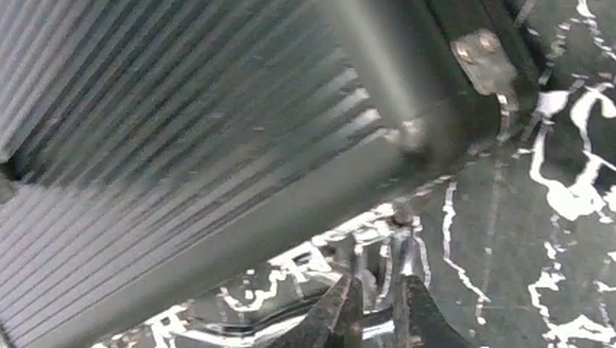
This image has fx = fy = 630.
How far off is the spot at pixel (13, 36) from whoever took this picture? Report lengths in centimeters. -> Its depth is about 22.9 cm.
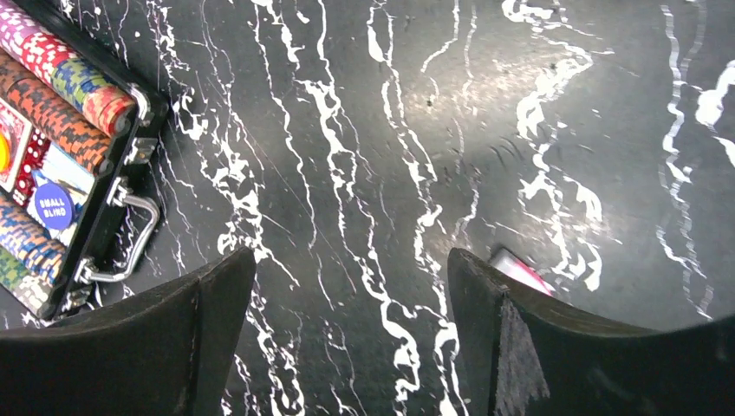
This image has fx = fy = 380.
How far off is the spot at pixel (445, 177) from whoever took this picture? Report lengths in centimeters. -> Its depth is about 29.1 cm.
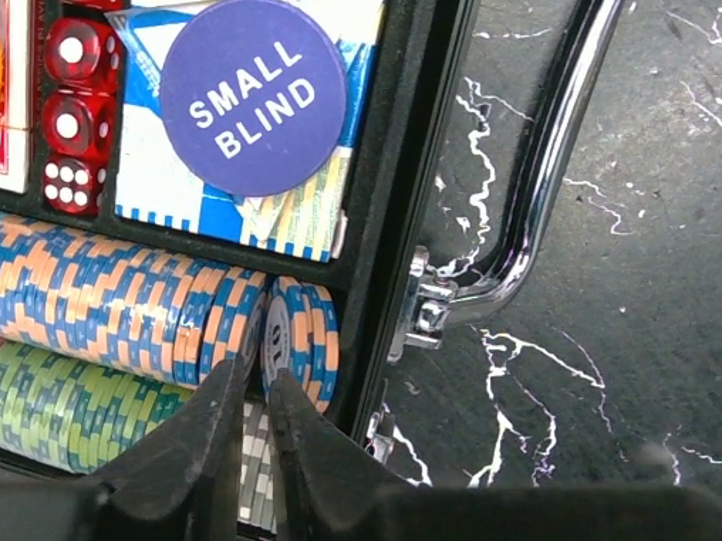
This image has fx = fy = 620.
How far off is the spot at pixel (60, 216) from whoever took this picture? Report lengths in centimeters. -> Its depth is about 17.8 cm.
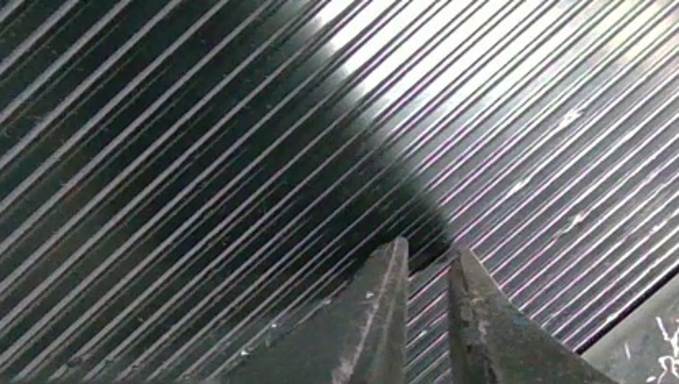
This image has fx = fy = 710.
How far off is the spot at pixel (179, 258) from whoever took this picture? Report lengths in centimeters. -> Its depth is about 13.7 cm.
